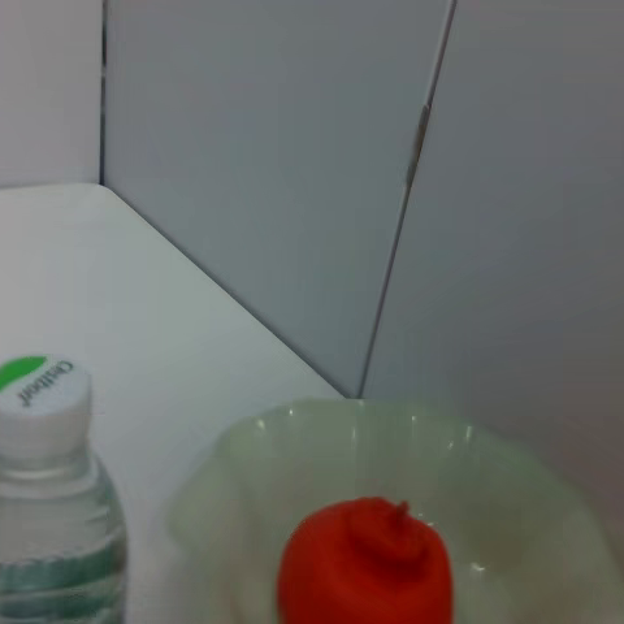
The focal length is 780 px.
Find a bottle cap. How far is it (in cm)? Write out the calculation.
Location: (34, 397)
Opposite edges: (34, 355), (34, 458)
Span in the image = 458 - 355 = 103 px
Physical span ≈ 3.1 cm
Distance from the camera = focal length · physical span / span in the image = 780 · 3.1 / 103 = 23.5 cm
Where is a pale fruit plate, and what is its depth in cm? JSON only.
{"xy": [528, 549], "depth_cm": 41.3}
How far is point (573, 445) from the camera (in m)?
0.41
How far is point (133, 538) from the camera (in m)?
0.42
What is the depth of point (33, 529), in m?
0.24
